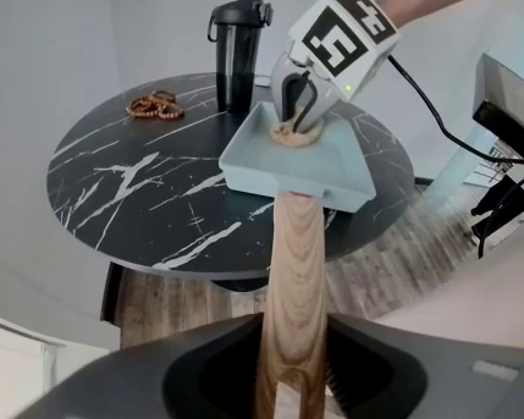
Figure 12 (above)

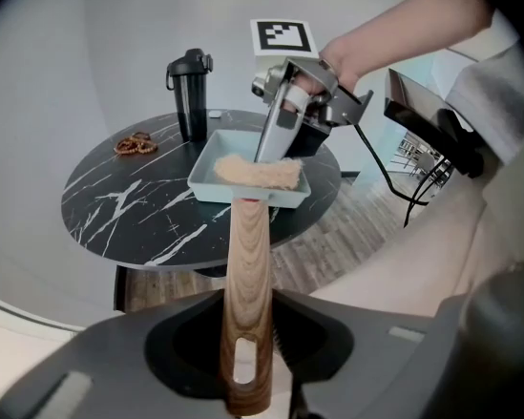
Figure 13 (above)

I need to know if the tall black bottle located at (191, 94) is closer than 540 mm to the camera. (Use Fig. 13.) yes
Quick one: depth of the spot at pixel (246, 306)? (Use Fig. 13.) Roughly 77 mm from the viewpoint.
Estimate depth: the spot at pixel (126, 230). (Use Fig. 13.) The depth is 141 mm.
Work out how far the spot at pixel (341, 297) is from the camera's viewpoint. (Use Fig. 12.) About 773 mm.
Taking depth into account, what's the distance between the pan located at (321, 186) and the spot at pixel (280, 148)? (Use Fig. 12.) Roughly 125 mm in a straight line.
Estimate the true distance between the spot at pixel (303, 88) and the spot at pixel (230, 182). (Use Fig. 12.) About 175 mm.
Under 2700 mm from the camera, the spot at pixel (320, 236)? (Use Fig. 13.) yes
